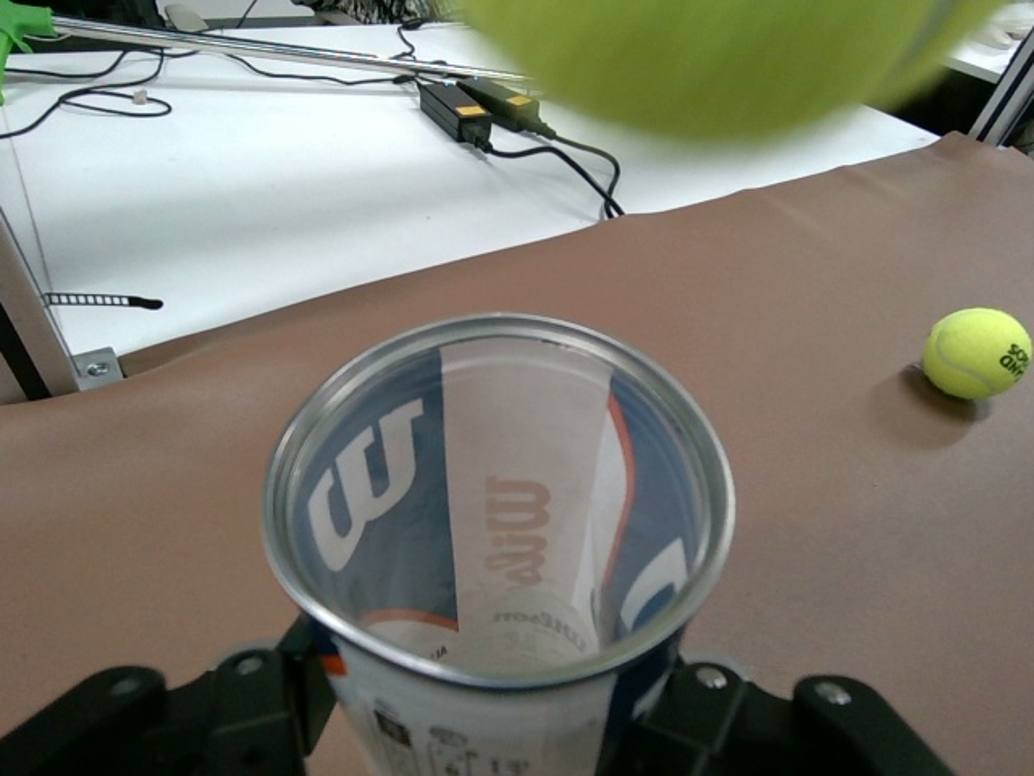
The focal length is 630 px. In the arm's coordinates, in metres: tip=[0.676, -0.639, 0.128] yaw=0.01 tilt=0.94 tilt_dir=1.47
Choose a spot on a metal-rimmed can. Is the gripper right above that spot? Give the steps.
Metal-rimmed can: pixel (496, 521)
Spot straight below the gripper: (475, 666)
Error right in the picture: about 0.001 m
Error up in the picture: about 0.019 m
Picture right, in the arm's axes = (cos(yaw), sin(yaw)) = (cos(0.01), sin(0.01)) = (1.000, 0.010)
Picture up, in the arm's axes = (-sin(yaw), cos(yaw)) = (-0.010, 1.000)
Move = error right * picture right + error up * picture up = 0.001 * (1.000, 0.010) + 0.019 * (-0.010, 1.000) = (0.001, 0.019) m
New position = tip + move = (0.676, -0.639) + (0.001, 0.019) = (0.677, -0.620) m
Length of the move = sqrt(0.001^2 + 0.019^2) = 0.019 m
Lined up (within 0.02 m)? 0.019 < 0.02, so yes
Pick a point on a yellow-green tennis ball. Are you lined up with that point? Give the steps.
Yellow-green tennis ball: pixel (978, 348)
Spot straight below the gripper: (475, 666)
Error right in the picture: about 0.346 m
Error up in the picture: about 0.262 m
Picture right, in the arm's axes = (cos(yaw), sin(yaw)) = (cos(0.01), sin(0.01)) = (1.000, 0.010)
Picture up, in the arm's axes = (-sin(yaw), cos(yaw)) = (-0.010, 1.000)
Move = error right * picture right + error up * picture up = 0.346 * (1.000, 0.010) + 0.262 * (-0.010, 1.000) = (0.343, 0.265) m
New position = tip + move = (0.676, -0.639) + (0.343, 0.265) = (1.019, -0.374) m
Length of the move = sqrt(0.343^2 + 0.265^2) = 0.433 m
Lined up (within 0.02 m)? 0.433 >= 0.02, so no
